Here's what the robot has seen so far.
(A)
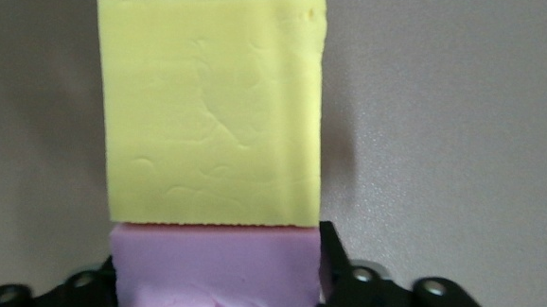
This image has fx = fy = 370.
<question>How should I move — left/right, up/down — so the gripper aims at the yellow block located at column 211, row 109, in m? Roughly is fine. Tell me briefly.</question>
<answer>Shift 0.00 m left and 0.06 m up.</answer>
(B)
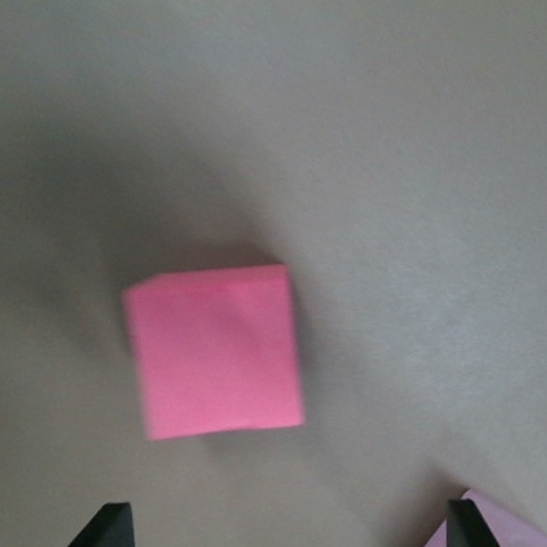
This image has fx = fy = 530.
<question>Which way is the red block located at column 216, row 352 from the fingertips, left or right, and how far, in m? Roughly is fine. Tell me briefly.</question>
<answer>Looks like 0.03 m left.</answer>
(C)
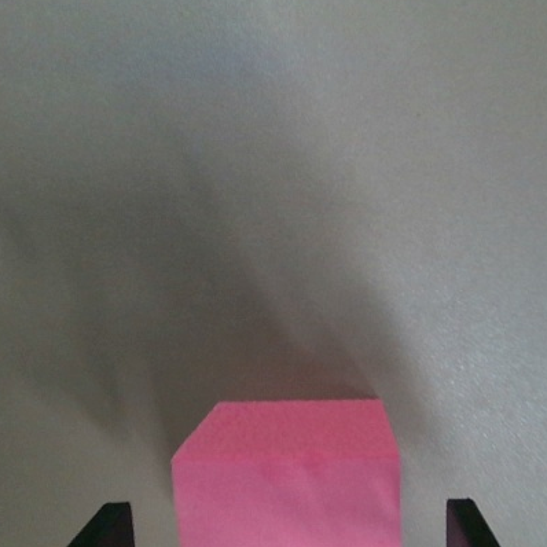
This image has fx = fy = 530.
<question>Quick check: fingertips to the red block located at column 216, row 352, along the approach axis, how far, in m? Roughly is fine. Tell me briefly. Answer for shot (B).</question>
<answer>Around 0.04 m forward.</answer>
